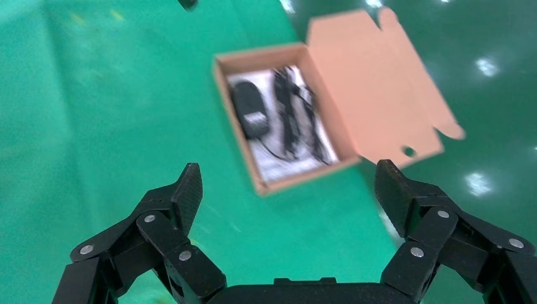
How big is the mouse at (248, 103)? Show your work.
Physical size ≈ 10.5 cm
Endpoints: (241, 81), (259, 137)
Size in the image = √((259 − 241)² + (137 − 81)²) = 59 px
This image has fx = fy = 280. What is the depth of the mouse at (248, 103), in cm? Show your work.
Distance = focal length × physical size / size in the image = 280 × 10.5 / 59 = 49.8 cm
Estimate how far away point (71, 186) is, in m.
0.39
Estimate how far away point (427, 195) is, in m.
0.11
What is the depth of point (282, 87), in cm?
53.3
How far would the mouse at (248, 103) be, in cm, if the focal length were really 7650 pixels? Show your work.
Distance = focal length × physical size / size in the image = 7650 × 10.5 / 59 = 1361.4 cm
